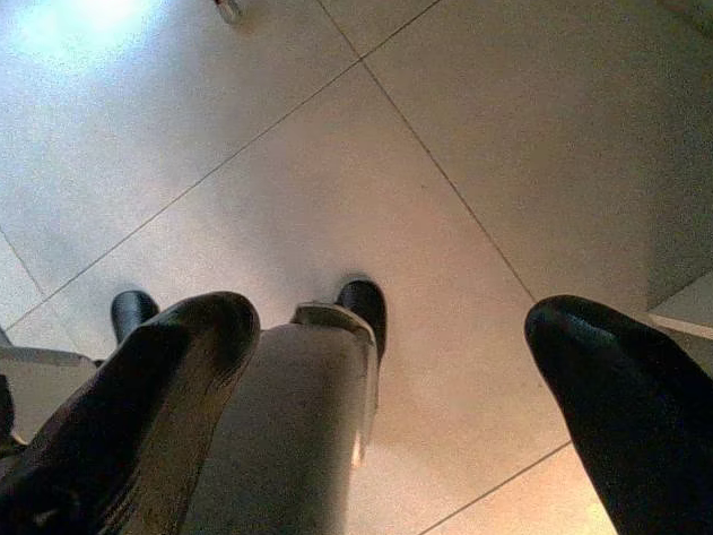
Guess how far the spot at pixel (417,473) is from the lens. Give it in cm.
Around 62.2 cm
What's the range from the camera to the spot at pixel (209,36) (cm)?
Around 62.8 cm
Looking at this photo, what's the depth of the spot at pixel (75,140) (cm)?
Around 66.0 cm
